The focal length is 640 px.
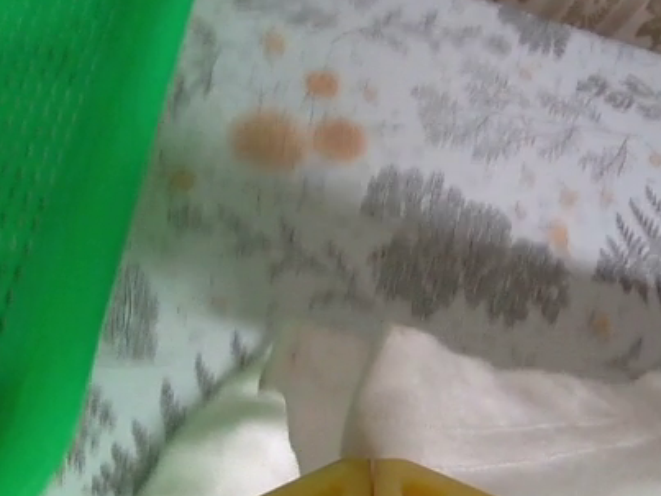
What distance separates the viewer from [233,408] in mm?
275

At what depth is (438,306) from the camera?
33.5 centimetres

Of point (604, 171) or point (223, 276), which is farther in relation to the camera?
point (604, 171)

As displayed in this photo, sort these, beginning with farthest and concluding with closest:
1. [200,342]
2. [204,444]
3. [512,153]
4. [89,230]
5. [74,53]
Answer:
[512,153], [74,53], [200,342], [204,444], [89,230]

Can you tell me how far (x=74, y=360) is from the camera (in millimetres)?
185

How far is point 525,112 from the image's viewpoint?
0.411 m

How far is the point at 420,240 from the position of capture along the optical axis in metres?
0.349

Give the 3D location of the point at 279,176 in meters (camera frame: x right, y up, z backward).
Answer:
(-0.027, 0.038, -0.343)

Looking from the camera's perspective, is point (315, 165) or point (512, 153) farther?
point (512, 153)

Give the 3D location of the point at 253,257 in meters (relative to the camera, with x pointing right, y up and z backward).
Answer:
(-0.038, -0.004, -0.319)

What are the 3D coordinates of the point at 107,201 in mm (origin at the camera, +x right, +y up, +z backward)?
(-71, 15, -208)

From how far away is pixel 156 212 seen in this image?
1.035ft

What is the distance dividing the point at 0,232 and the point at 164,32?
0.401ft

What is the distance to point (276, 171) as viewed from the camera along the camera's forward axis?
343 millimetres

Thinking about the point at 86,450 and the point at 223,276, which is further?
the point at 223,276

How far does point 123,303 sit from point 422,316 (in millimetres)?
146

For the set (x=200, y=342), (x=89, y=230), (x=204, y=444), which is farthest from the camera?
(x=200, y=342)

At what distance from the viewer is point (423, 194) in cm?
36.2

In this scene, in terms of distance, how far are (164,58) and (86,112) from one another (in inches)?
4.32

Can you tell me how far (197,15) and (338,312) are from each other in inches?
7.56

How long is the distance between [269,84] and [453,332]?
0.564ft

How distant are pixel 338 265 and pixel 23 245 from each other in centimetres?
14.7

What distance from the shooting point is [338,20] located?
400mm
